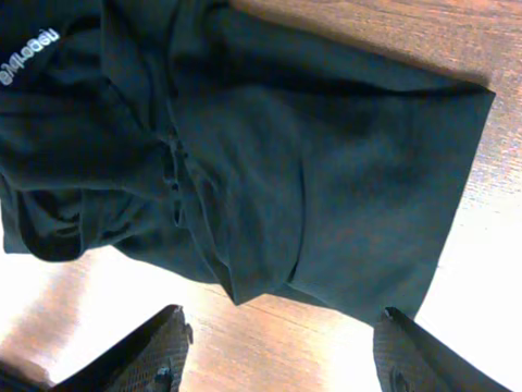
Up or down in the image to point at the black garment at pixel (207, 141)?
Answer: up
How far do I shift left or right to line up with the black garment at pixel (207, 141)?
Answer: 4.5 cm to the left
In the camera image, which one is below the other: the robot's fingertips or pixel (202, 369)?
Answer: pixel (202, 369)
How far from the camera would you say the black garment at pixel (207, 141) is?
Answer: about 21.7 cm
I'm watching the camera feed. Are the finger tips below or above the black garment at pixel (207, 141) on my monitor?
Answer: below
